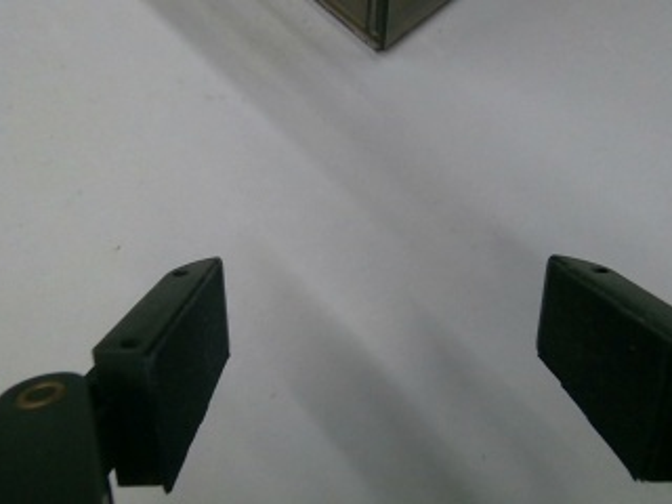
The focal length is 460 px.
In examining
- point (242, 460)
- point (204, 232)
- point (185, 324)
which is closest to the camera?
point (185, 324)

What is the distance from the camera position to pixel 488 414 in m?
0.120

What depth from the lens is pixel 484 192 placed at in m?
0.140

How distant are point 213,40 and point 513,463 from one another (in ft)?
0.546

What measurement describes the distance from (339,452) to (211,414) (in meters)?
0.036

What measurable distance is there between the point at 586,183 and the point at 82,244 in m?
0.158

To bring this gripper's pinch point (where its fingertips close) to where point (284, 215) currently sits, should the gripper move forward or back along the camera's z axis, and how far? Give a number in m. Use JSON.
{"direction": "forward", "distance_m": 0.030}

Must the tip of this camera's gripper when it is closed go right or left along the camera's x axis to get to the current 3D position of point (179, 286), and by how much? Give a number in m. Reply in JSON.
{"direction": "left", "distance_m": 0.039}

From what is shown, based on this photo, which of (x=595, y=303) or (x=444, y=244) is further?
(x=444, y=244)

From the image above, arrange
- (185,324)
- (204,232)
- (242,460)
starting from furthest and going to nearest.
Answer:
1. (204,232)
2. (242,460)
3. (185,324)

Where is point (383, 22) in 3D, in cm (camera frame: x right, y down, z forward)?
(1.5, -7.4, 14.6)

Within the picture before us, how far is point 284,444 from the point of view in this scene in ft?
0.396

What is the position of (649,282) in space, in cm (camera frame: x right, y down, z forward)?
(9.0, 0.9, 12.9)

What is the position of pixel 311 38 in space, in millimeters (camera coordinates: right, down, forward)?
(-9, -76, 163)

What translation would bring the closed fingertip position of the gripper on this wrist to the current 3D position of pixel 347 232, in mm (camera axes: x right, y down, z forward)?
(-7, -15, 27)

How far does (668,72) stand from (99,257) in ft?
0.642

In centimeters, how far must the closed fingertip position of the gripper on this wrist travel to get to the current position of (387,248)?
2.6

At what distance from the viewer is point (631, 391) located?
0.231ft

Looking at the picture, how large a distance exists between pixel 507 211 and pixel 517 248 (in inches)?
0.48

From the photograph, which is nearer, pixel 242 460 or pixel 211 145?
pixel 242 460

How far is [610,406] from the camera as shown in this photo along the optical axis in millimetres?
75

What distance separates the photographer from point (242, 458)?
0.120m

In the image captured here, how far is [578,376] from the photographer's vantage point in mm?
83

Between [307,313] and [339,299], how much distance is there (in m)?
0.010

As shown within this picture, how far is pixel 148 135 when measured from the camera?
0.154 meters

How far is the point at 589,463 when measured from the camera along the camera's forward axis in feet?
0.378
